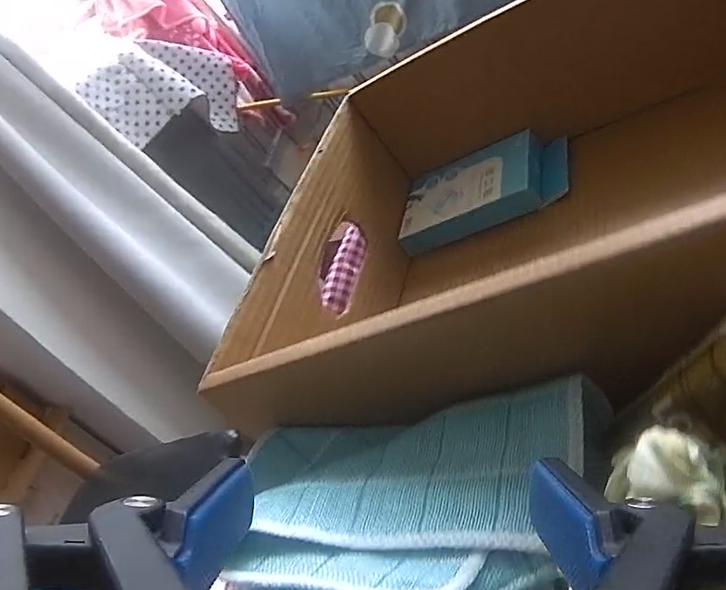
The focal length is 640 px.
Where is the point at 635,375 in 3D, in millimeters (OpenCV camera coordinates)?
(100, 29, 226)

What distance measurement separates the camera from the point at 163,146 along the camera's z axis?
4.896 ft

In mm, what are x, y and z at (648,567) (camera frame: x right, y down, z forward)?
(36, 35, 73)

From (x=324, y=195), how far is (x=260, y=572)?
0.865ft

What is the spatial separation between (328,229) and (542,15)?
0.203 m

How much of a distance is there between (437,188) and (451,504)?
0.314 m

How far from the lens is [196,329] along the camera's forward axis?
1229 mm

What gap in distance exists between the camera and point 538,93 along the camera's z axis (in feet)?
1.438

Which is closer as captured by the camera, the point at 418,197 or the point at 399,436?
the point at 399,436

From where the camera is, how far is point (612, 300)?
0.675 feet

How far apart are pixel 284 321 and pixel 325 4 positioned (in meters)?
1.749

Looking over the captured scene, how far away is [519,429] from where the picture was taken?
0.715 feet

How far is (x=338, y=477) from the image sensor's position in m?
0.248

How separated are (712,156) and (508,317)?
0.734 feet

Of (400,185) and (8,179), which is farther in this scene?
(8,179)

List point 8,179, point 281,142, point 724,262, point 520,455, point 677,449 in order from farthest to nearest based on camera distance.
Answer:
point 281,142
point 8,179
point 520,455
point 724,262
point 677,449

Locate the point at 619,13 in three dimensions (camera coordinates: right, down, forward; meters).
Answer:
(0.167, -0.187, 0.380)

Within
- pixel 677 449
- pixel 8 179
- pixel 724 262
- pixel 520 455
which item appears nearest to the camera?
pixel 677 449

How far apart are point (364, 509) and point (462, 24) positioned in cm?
180.1

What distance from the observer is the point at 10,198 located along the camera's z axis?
1.108 meters

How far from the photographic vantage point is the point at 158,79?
1469mm

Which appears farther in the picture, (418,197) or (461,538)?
(418,197)

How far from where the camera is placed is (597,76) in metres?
0.415
